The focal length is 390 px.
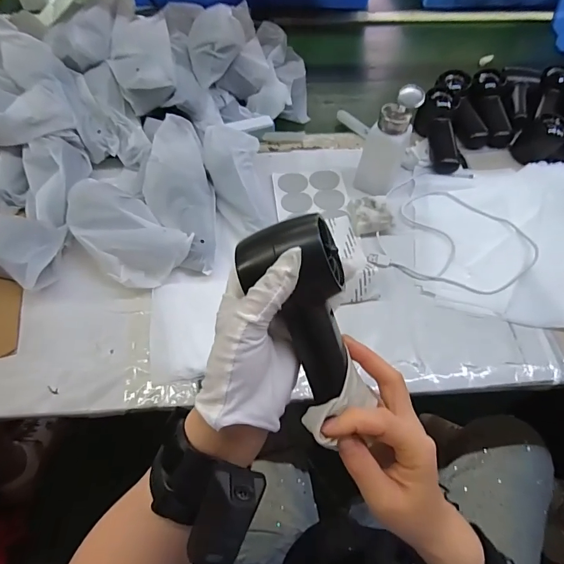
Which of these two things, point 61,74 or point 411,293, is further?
point 61,74

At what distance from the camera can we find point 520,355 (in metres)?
0.482

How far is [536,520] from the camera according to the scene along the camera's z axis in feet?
1.825

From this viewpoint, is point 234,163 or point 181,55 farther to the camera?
point 181,55

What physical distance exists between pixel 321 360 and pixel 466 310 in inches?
12.67

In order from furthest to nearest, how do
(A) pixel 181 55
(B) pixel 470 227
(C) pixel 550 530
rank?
(C) pixel 550 530, (A) pixel 181 55, (B) pixel 470 227

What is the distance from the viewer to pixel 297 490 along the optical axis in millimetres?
574

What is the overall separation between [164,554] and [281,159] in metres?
0.545

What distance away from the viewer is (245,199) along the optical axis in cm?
53.1

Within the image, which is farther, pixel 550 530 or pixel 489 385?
pixel 550 530

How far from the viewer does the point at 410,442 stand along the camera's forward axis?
263 millimetres

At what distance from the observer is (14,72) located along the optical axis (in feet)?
1.853

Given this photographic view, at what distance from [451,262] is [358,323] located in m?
0.169

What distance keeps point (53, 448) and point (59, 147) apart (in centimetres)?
92.3

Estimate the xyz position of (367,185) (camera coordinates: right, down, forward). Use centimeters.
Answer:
(12.7, -14.3, 58.6)

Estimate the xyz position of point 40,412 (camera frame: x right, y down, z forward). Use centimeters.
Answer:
(-26.4, 14.2, 42.8)

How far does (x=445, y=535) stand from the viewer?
274mm

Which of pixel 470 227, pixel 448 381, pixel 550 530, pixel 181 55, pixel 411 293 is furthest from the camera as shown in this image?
pixel 550 530

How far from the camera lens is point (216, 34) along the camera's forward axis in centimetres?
58.6

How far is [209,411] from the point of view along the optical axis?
0.251 meters

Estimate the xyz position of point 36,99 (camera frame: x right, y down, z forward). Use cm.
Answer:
(-33.5, -24.9, 53.5)

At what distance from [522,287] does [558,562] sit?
939 mm

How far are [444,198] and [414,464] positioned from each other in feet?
1.494
